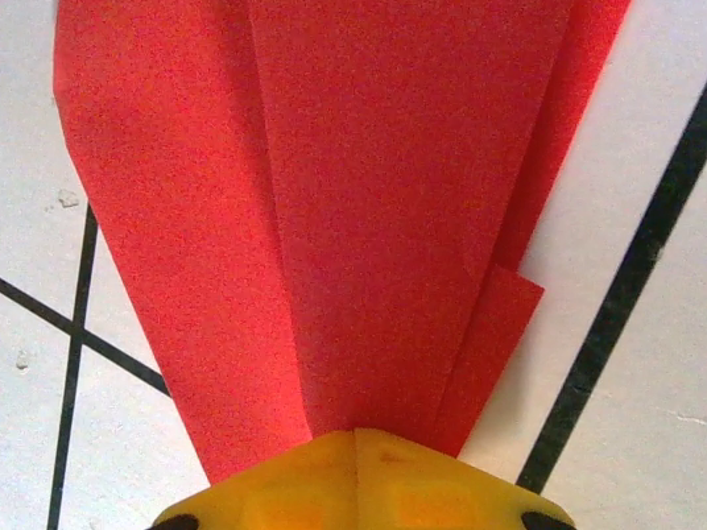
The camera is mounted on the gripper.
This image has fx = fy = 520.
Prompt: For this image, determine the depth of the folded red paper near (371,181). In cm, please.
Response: 7.7 centimeters

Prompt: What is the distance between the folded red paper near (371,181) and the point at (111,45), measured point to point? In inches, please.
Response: 2.3 inches

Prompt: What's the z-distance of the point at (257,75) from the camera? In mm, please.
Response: 85 millimeters

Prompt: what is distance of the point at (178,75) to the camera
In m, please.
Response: 0.091 meters

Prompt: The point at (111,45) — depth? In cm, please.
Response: 9.6 centimeters

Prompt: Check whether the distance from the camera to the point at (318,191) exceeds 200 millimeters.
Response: no

